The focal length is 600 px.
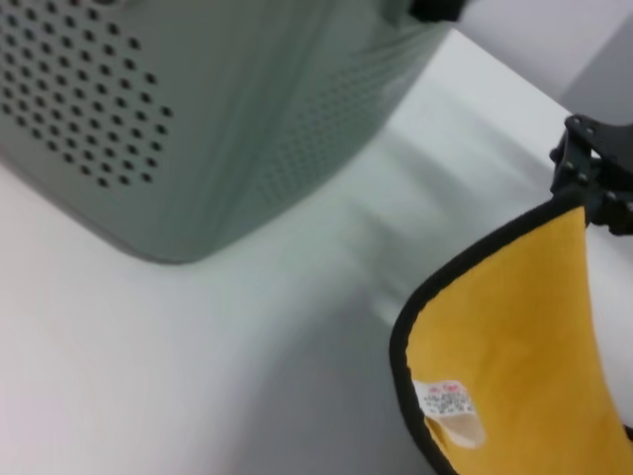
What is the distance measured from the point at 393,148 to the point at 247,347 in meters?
0.278

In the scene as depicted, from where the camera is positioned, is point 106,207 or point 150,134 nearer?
point 150,134

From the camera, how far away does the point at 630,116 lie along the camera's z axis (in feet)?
2.605

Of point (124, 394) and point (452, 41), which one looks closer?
point (124, 394)

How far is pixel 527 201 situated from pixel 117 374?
0.441 meters

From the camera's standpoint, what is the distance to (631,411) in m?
0.457

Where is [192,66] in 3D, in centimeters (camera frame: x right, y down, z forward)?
(-4.7, -7.0, 24.3)

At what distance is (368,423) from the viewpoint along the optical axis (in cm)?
33.5

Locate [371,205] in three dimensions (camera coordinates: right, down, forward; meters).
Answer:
(0.049, -0.028, 0.473)

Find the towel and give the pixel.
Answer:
[514, 346]

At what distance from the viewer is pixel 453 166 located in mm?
570

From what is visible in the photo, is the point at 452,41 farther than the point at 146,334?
Yes

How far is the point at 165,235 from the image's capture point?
1.050 ft

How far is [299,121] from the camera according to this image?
0.953 ft

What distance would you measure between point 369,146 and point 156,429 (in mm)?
324

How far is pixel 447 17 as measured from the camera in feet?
0.981

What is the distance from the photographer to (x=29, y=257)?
0.309 metres

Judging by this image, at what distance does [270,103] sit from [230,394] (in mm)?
149
